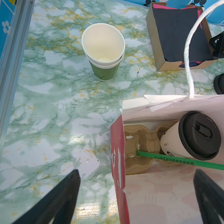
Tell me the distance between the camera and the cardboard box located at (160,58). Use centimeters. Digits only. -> 36.9
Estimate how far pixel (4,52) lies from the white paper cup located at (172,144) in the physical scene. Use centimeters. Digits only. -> 49.2
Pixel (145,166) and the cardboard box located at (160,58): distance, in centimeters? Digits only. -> 30.1
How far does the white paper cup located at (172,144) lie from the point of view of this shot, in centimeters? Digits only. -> 25.4
